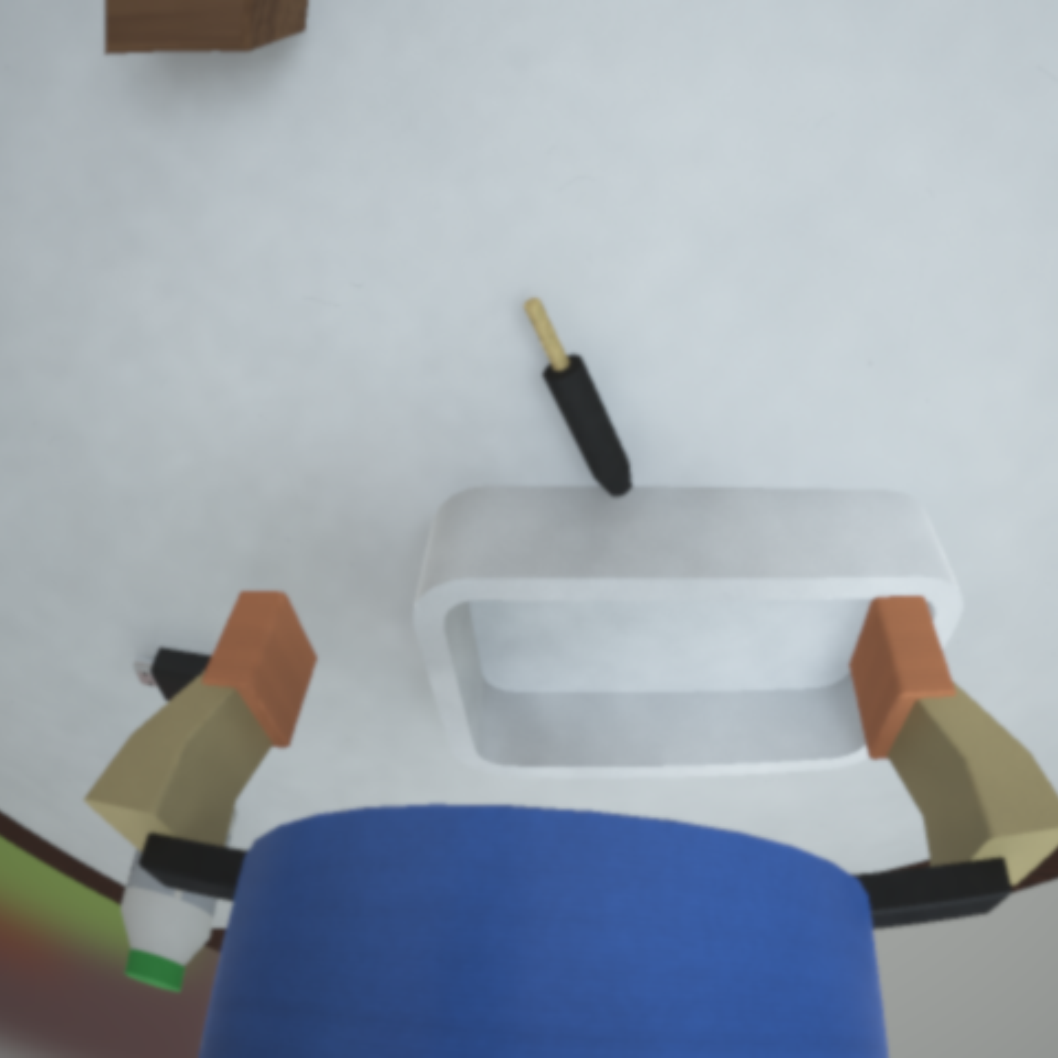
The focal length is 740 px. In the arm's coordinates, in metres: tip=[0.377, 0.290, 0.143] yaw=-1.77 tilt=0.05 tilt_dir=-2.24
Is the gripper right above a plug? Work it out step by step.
Plug: at (580, 406)
Where the gripper would land: (579, 410)
Gap right in the image ~ 0.000 m
Gap up in the image ~ 0.001 m
Image right, in the arm's axes = (cos(yaw), sin(yaw)) = (cos(-1.77), sin(-1.77)) = (-0.198, -0.980)
Image up, in the arm's axes = (-sin(yaw), cos(yaw)) = (0.980, -0.198)
Move = gap right * image right + gap up * image up = 0.000 * (-0.198, -0.980) + 0.001 * (0.980, -0.198) = (0.001, 0.000) m
Goal = tip + move = (0.377, 0.290) + (0.001, 0.000) = (0.378, 0.290) m
Distance to move = sqrt(0.001**2 + 0.000**2) = 0.001 m
Lined up (within 0.02 m)? 0.001 < 0.02, so yes
